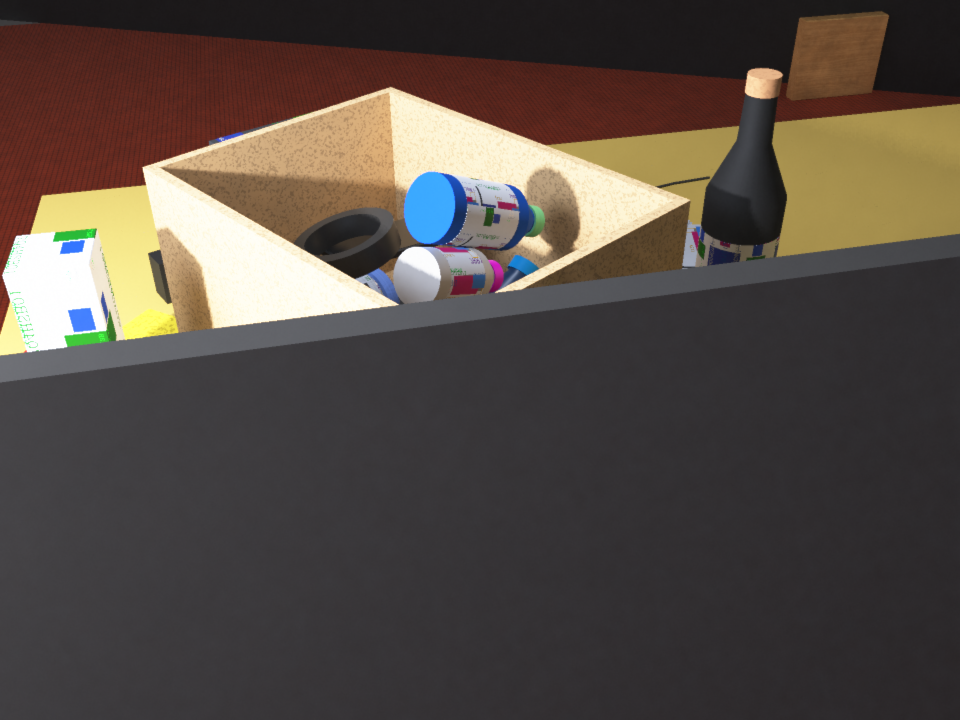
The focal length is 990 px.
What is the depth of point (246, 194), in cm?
100.1
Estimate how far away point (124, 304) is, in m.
1.141
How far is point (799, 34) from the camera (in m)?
3.859
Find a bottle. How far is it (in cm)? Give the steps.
Position in the image: (469, 212)
Endpoints: (469, 247), (479, 179)
Size in pixels = √((479 - 469)² + (247 - 179)²) = 69 px
True size ≈ 5.9 cm
Distance = focal length · true size / size in pixels = 990 · 5.9 / 69 = 84.7 cm
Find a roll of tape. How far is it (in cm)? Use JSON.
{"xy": [349, 229], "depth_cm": 97.8}
